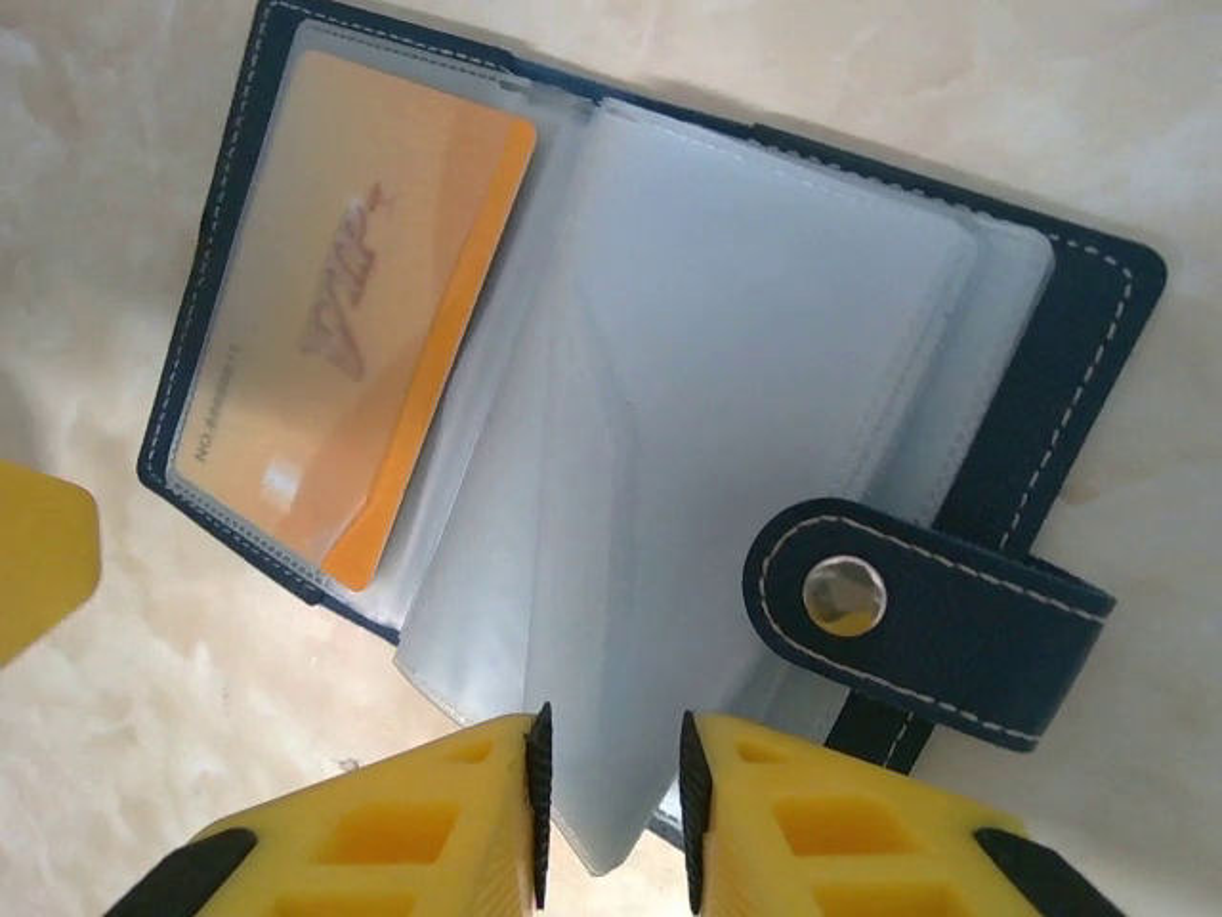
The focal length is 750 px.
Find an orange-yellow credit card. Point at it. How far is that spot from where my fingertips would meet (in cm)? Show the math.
Where the fingertips would meet: pixel (616, 750), depth ≈ 9.3 cm
Orange-yellow credit card: pixel (388, 180), depth ≈ 13.0 cm
Forward = object depth − fingertip depth = 13.0 − 9.3 = 3.7 cm
Right of the fingertips ≈ -3.9 cm
Down from the fingertips ≈ -8.5 cm
Total distance = √(forward² + right² + down²) = √(3.7² + (-3.9)² + (-8.5)²) = 10.1 cm
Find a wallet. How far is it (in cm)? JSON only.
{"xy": [604, 390], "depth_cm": 10.9}
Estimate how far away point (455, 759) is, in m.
0.077
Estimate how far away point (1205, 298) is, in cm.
9.3
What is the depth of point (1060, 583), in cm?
8.1
